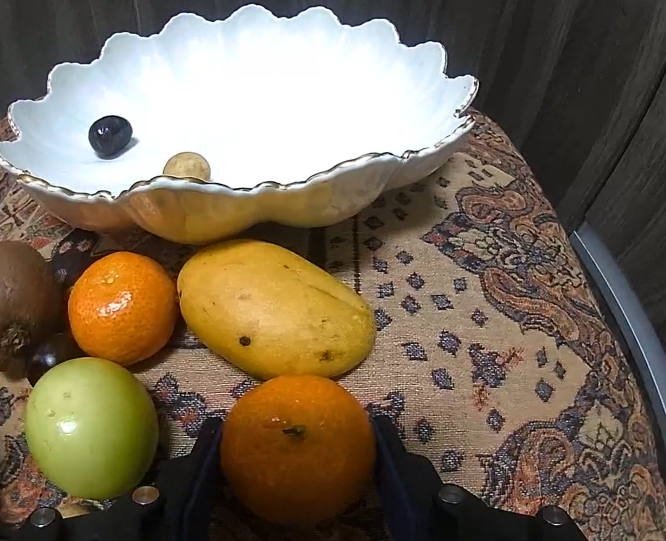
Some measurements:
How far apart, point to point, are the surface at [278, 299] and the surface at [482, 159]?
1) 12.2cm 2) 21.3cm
2

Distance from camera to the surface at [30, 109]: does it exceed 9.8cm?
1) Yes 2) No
1

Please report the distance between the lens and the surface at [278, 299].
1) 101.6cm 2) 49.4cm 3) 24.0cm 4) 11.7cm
4

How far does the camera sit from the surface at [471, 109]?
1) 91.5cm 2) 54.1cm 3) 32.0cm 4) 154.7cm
3

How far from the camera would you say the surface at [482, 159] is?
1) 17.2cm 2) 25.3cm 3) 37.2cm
2

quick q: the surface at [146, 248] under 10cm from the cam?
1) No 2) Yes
1

